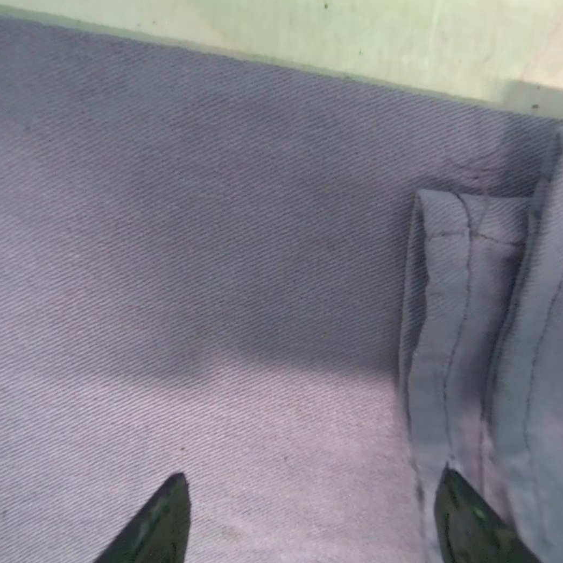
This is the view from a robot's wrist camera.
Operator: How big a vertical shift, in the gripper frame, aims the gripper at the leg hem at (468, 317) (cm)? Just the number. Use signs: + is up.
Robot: +2.2
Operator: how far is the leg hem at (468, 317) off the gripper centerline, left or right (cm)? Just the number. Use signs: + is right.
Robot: +5.1
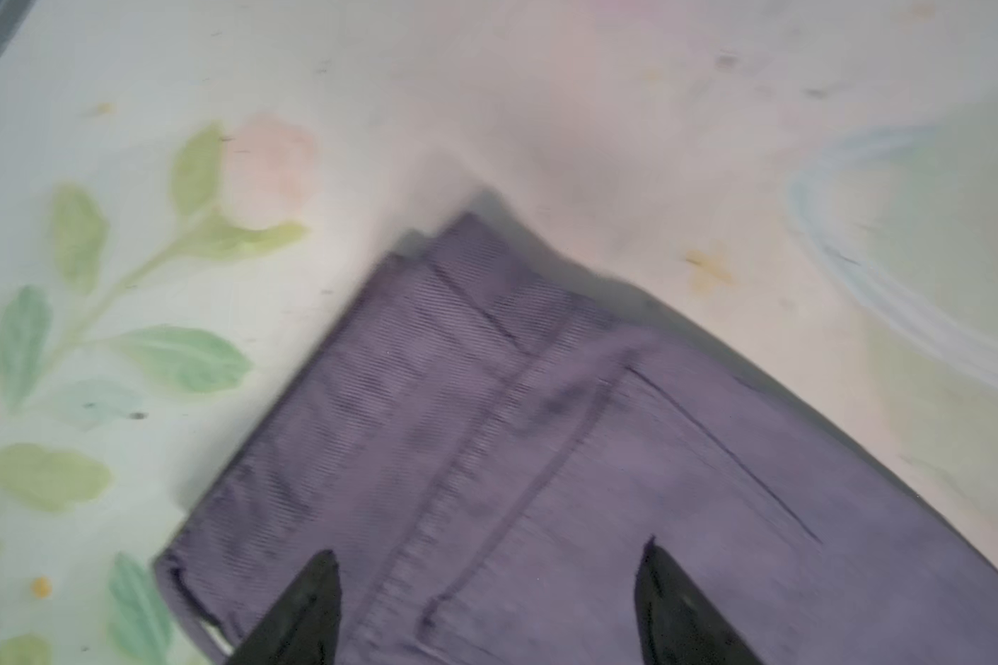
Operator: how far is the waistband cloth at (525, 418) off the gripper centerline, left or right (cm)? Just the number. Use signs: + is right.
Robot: +1.6
